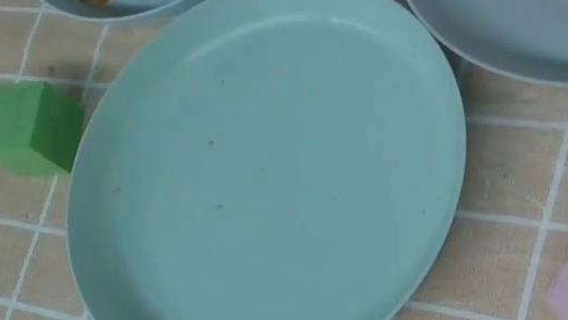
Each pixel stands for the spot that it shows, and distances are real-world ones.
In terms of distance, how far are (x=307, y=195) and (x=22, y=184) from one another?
16.1 centimetres

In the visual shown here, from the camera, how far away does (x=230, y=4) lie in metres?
0.467

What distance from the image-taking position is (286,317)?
409mm

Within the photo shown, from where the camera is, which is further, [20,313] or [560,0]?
[20,313]

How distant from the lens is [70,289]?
46.3 cm

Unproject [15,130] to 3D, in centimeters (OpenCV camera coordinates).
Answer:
(-12.8, -1.5, 47.2)

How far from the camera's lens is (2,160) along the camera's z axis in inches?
19.12

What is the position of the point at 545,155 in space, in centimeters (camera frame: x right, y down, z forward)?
(9.9, -0.1, 39.3)

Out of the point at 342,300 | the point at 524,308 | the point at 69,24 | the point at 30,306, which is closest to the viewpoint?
the point at 524,308

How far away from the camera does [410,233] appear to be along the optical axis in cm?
39.9

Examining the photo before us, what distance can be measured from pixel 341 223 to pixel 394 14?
8.9 cm

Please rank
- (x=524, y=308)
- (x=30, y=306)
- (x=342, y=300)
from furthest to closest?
(x=30, y=306)
(x=342, y=300)
(x=524, y=308)

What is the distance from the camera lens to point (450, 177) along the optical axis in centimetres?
39.3

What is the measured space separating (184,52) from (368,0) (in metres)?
0.094

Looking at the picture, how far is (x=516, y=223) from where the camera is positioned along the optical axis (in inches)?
15.23

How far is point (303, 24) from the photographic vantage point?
0.459 metres

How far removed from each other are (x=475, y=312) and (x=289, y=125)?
120 millimetres

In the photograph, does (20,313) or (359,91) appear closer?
(359,91)

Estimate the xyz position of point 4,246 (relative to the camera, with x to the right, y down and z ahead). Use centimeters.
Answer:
(-14.0, 4.3, 49.1)

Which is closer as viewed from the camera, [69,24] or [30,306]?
[30,306]

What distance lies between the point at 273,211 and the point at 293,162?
0.93 inches

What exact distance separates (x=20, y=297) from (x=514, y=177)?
9.39 inches

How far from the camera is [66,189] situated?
0.488 meters
